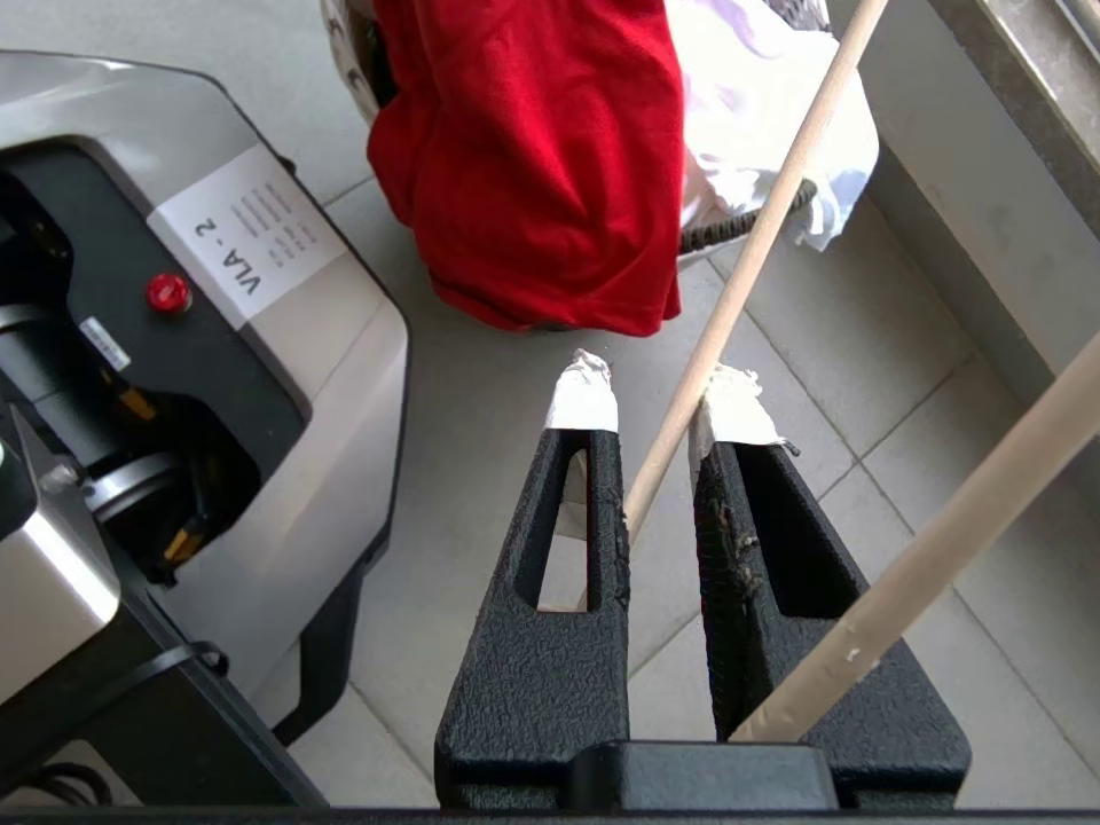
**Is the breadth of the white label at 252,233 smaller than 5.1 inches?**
yep

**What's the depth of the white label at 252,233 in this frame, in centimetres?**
around 52.7 centimetres

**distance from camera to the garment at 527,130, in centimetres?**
around 43.3 centimetres

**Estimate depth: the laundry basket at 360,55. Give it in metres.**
around 0.493 metres

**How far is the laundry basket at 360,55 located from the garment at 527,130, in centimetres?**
around 15.0 centimetres

